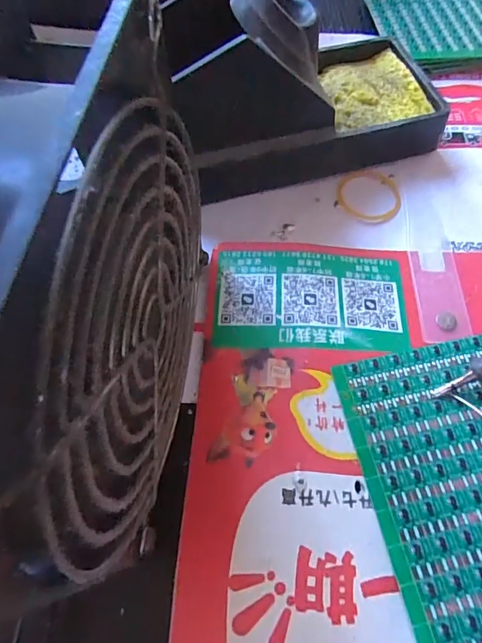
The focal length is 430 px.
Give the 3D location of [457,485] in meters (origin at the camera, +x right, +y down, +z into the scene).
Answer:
(0.074, 0.054, 0.151)

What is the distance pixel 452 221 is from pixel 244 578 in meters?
0.173

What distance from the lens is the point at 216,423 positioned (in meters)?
0.166

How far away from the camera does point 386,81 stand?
0.218 metres

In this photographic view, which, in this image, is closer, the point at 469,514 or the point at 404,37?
the point at 469,514

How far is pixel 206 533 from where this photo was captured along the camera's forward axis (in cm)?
14.7

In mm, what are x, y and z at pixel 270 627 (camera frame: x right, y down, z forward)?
(9, 88, 139)

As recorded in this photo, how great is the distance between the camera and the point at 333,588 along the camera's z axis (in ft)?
0.467

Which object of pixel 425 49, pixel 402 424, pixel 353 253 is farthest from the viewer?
pixel 425 49

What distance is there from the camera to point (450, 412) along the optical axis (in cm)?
16.1

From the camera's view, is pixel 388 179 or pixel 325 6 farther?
pixel 325 6

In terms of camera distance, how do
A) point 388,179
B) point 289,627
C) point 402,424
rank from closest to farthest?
point 289,627 → point 402,424 → point 388,179

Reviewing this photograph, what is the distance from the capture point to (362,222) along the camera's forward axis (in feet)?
0.667

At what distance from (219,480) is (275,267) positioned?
87 millimetres

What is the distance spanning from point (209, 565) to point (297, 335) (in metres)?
0.083

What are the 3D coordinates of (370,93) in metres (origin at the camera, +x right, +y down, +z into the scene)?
(0.070, -0.122, 0.213)

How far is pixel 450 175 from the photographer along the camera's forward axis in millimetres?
214

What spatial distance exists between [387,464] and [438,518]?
2.1 cm

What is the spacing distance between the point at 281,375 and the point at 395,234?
0.090 meters

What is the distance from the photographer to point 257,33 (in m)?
0.157

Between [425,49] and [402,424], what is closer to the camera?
[402,424]

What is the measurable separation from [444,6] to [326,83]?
0.410 feet

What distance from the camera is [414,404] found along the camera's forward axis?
0.535 feet
